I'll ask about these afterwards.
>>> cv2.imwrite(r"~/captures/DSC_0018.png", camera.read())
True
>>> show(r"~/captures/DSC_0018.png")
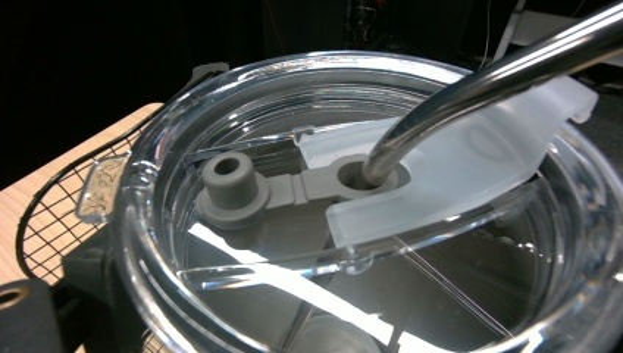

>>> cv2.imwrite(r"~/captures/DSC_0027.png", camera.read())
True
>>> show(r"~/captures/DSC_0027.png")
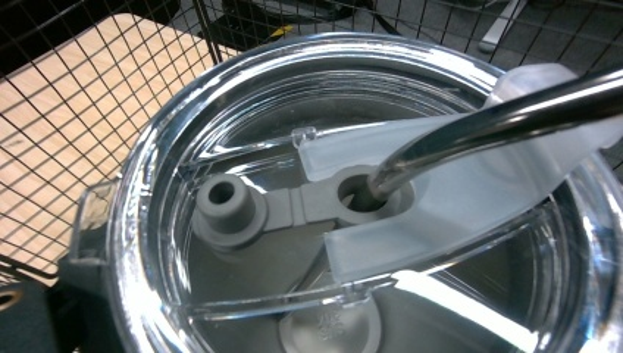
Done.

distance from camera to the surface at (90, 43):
41.3 centimeters
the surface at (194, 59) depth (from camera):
38.7 centimeters
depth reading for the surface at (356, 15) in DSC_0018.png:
168.3 centimeters
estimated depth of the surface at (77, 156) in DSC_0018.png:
45.2 centimeters
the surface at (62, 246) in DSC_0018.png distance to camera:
35.1 centimeters
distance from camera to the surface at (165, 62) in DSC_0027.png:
38.7 centimeters
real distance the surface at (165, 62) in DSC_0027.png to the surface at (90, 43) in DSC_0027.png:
11.8 centimeters
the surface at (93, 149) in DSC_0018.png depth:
46.4 centimeters
